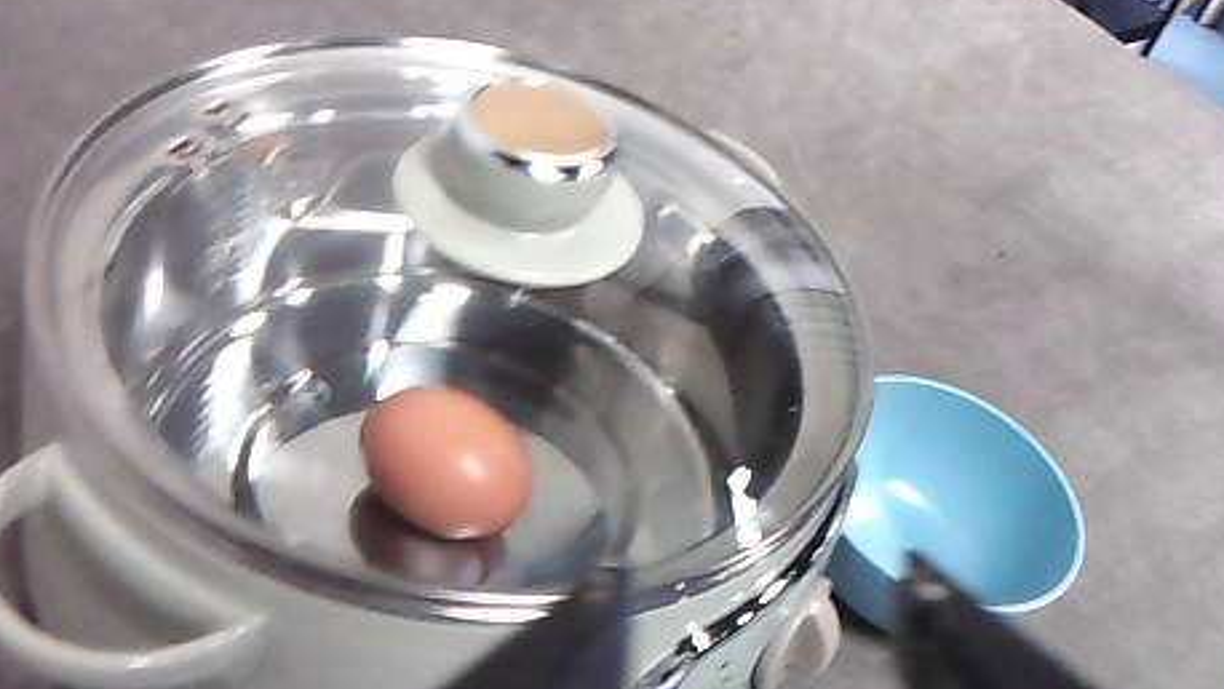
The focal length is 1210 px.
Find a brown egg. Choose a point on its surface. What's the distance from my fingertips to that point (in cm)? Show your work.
Where the fingertips would meet: at (765, 594), depth ≈ 13.3 cm
Brown egg: at (444, 460), depth ≈ 37.3 cm
Forward = object depth − fingertip depth = 37.3 − 13.3 = 24.0 cm
Right of the fingertips ≈ -9.8 cm
Down from the fingertips ≈ 0.7 cm
Distance = √(forward² + right² + down²) = √(24.0² + (-9.8)² + 0.7²) = 25.9 cm
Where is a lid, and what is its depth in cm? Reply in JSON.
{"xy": [303, 233], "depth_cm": 40.4}
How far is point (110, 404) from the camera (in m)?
0.292
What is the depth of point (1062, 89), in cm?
90.1
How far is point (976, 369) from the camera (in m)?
0.629
